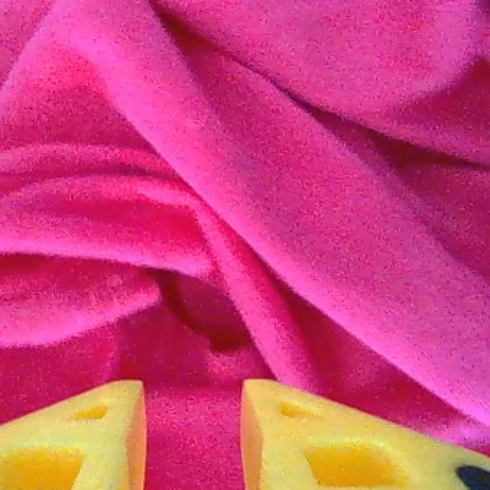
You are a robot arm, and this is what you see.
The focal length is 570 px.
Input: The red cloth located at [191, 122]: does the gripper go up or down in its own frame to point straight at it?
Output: Up.
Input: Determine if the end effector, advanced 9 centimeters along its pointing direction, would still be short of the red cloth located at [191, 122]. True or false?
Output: False.
